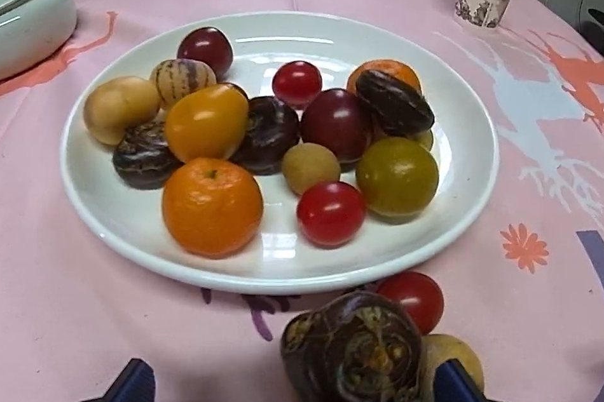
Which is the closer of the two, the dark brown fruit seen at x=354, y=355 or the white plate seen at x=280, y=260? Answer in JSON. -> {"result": "dark brown fruit"}
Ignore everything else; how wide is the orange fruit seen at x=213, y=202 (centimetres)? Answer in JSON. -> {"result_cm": 4.4}
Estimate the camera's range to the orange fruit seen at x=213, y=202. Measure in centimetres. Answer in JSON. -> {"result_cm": 15.6}
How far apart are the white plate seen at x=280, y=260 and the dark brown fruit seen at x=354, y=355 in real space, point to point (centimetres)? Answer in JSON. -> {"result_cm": 7.6}
